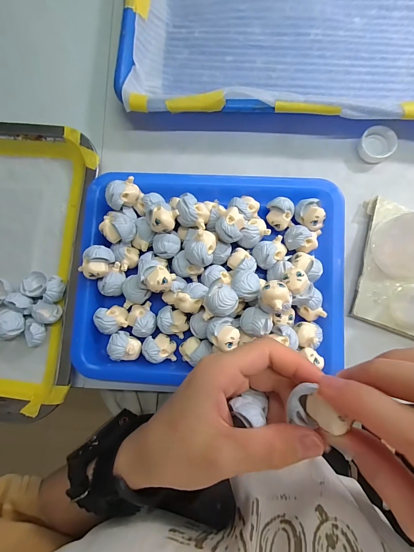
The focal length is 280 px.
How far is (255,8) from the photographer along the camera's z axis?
0.919 ft

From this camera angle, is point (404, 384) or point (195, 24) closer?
point (404, 384)

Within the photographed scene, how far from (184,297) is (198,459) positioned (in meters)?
0.109

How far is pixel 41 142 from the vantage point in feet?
0.892

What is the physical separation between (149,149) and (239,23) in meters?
0.155

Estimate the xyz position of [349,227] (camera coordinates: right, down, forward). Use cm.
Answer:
(13.1, -4.5, 26.1)

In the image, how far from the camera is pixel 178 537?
0.563ft

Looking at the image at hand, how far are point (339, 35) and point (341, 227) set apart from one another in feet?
0.650

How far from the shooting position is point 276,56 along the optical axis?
276mm

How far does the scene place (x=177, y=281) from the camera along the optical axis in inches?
9.29

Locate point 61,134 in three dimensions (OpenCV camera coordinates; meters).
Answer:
(-0.136, -0.132, 0.265)

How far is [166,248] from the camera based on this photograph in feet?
0.768

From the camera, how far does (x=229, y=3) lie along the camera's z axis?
28.5cm

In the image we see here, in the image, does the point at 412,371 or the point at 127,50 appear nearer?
the point at 412,371

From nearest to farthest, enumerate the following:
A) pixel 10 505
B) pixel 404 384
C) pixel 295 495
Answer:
pixel 404 384, pixel 295 495, pixel 10 505

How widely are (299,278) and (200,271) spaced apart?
0.082m

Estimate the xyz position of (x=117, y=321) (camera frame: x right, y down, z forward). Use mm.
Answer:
(-75, 38, 238)

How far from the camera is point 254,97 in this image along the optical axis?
23.9 centimetres

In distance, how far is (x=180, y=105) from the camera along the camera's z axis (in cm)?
24.9

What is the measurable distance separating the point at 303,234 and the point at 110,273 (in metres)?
0.165

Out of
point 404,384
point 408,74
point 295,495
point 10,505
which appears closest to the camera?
point 404,384

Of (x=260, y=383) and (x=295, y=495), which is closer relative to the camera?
(x=260, y=383)

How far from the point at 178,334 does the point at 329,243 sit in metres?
0.149
